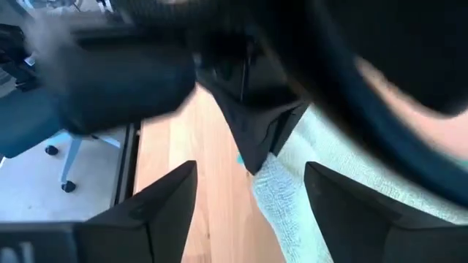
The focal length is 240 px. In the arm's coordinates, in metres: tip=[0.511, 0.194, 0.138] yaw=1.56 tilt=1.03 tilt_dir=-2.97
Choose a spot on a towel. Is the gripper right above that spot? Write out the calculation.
Towel: at (317, 143)
Going straight down, the gripper lands at: (255, 171)
Gap right in the image ≈ 0.044 m
Gap up in the image ≈ 0.096 m
Image right, in the arm's axes = (cos(yaw), sin(yaw)) = (cos(1.56), sin(1.56)) = (0.011, 1.000)
Image up, in the arm's axes = (-sin(yaw), cos(yaw)) = (-1.000, 0.011)
Move = gap right × image right + gap up × image up = 0.044 × (0.011, 1.000) + 0.096 × (-1.000, 0.011) = (-0.096, 0.045) m
Goal = tip + move = (0.511, 0.194) + (-0.096, 0.045) = (0.415, 0.239) m
Distance to move = √((-0.096)² + 0.045²) = 0.106 m
Lined up (within 0.02 m)? 0.106 ≥ 0.02, so no
